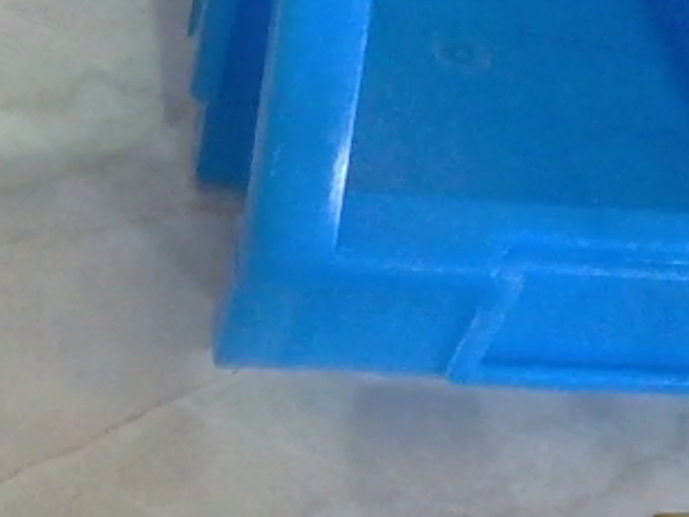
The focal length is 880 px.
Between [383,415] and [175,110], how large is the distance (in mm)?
90

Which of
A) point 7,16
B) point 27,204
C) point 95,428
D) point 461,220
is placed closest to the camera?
point 461,220

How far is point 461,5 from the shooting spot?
265 mm

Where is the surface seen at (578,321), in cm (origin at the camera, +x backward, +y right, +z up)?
(-15.0, 3.7, -1.0)

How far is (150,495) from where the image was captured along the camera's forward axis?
15.4 centimetres

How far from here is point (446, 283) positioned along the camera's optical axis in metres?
0.134

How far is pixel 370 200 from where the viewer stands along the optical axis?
0.131 meters

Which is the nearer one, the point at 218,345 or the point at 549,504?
the point at 218,345

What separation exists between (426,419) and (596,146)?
0.099 meters

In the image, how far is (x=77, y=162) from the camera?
7.65 inches

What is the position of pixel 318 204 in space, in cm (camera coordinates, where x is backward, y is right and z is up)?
(-12.3, -0.4, 0.7)

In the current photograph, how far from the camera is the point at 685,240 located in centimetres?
14.5

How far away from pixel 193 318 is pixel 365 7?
3.36 inches

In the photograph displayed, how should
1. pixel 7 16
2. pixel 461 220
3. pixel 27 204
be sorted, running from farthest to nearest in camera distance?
pixel 7 16 → pixel 27 204 → pixel 461 220

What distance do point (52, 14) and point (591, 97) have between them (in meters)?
0.148

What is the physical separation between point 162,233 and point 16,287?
34 millimetres

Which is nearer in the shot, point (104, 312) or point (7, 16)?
point (104, 312)

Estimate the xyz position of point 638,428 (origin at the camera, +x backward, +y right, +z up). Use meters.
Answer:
(-0.194, 0.059, -0.035)

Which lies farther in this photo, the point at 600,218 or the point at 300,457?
the point at 300,457

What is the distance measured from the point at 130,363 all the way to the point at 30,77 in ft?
0.274

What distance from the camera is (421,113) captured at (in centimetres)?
23.2

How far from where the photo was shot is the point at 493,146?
0.757ft

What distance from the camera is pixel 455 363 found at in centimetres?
15.3
